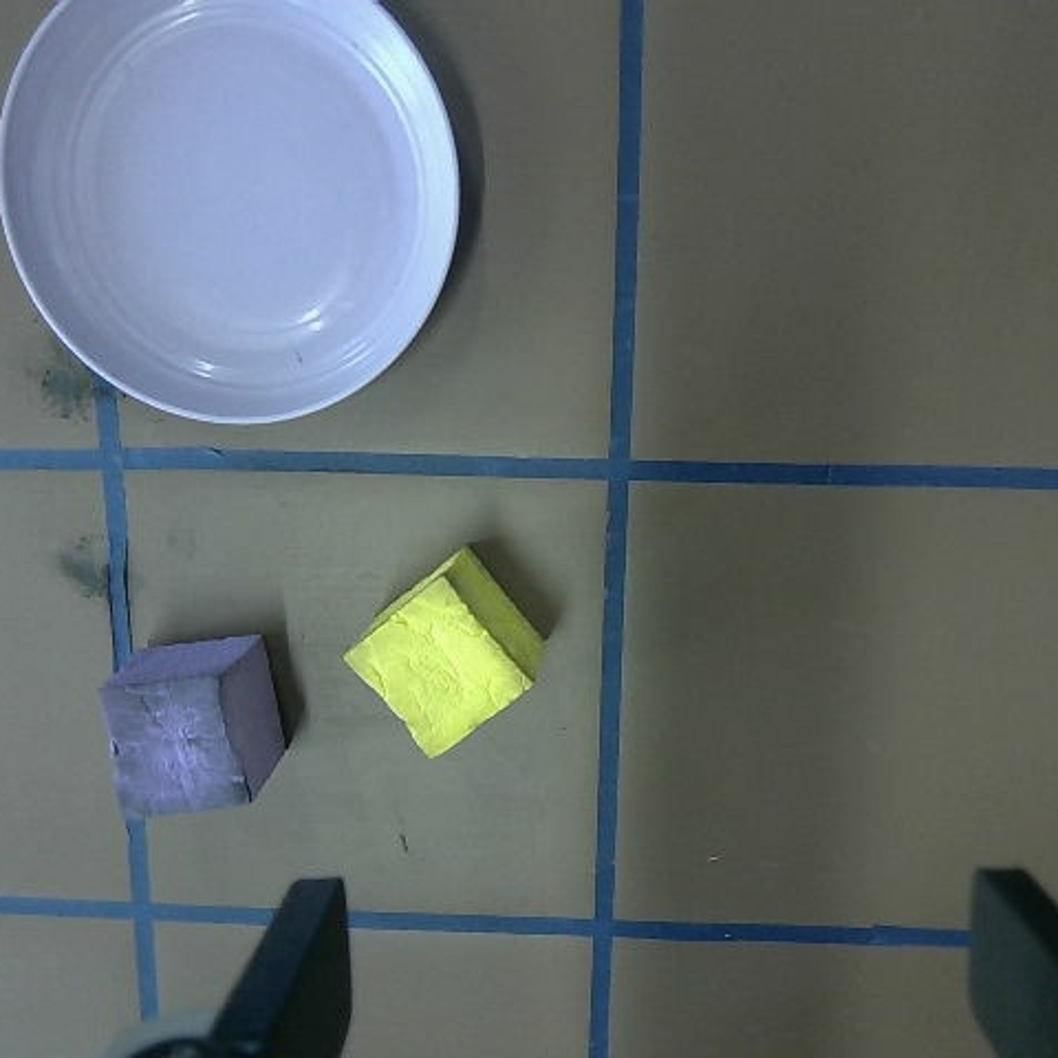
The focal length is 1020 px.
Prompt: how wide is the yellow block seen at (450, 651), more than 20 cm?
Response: no

